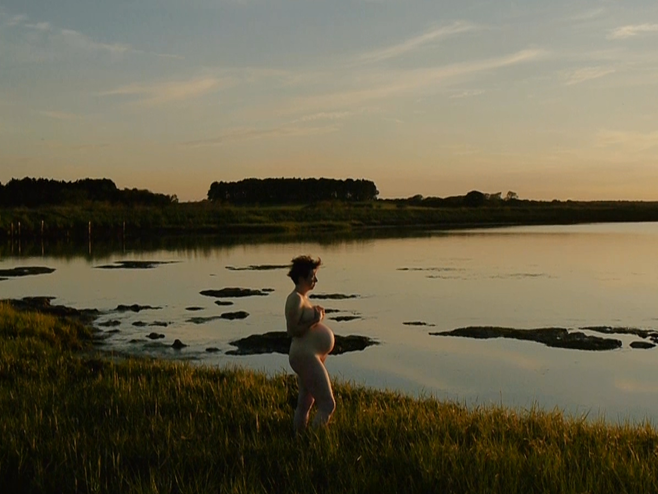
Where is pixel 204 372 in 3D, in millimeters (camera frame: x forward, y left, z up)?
(11296, 1816, -1840)

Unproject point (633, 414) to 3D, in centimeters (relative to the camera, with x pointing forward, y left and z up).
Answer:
(1212, -476, -262)

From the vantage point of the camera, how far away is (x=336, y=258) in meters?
45.5

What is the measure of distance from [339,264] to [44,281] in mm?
15420

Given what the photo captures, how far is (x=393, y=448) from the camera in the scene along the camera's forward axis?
6.36 m

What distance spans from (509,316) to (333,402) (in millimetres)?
17248

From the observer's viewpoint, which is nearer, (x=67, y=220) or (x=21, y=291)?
(x=21, y=291)

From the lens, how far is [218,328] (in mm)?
20714

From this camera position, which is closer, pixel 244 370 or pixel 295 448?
pixel 295 448

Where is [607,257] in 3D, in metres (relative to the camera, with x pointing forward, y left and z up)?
(43.48, -15.64, -0.59)

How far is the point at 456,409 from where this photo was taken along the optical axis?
913 cm

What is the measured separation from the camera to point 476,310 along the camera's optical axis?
947 inches

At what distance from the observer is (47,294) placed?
93.9ft

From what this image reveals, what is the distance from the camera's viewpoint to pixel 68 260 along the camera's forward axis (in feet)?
148

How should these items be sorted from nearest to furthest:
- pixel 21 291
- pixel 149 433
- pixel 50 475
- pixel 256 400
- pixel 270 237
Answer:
pixel 50 475, pixel 149 433, pixel 256 400, pixel 21 291, pixel 270 237

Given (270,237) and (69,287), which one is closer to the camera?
(69,287)

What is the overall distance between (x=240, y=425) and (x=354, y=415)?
4.07ft

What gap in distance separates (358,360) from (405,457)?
34.2 ft

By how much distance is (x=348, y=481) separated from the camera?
5589 millimetres

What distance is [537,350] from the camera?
17.6 metres

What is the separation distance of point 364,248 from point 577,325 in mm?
33450

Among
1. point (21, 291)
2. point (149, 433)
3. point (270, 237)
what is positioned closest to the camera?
point (149, 433)

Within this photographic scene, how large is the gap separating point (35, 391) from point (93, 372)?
6.06 ft
